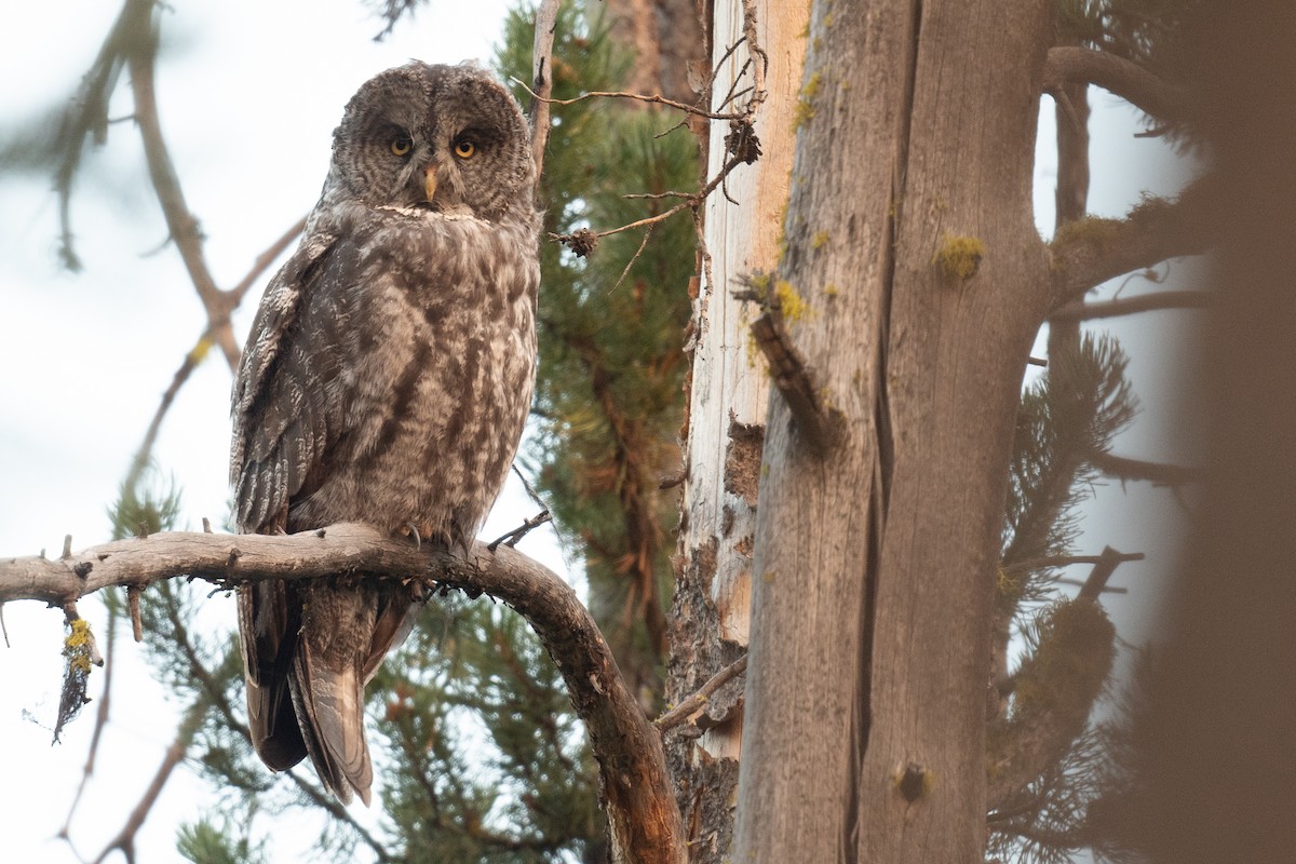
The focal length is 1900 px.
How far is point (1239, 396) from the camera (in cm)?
70.0
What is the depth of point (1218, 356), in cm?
70.4
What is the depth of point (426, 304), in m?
1.48
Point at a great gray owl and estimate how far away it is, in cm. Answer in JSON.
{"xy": [385, 389], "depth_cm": 145.1}
